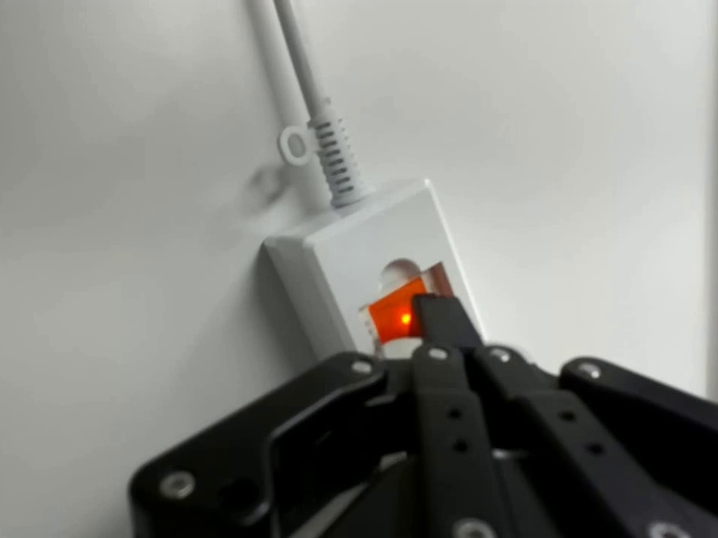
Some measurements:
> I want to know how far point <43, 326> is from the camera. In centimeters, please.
16.3
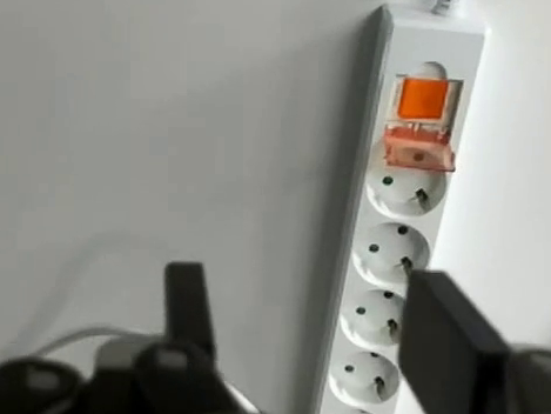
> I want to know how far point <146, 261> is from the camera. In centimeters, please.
53.4
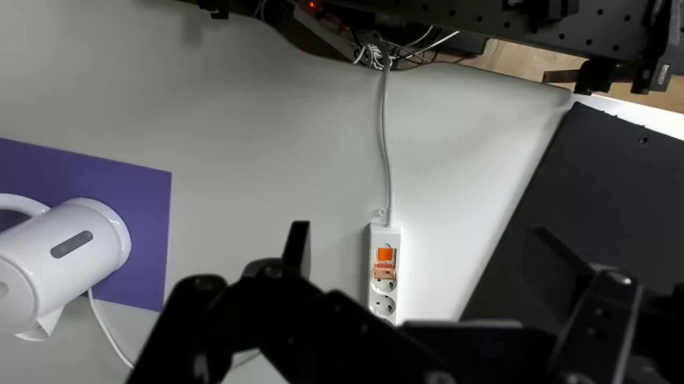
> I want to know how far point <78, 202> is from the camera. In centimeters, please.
61.3
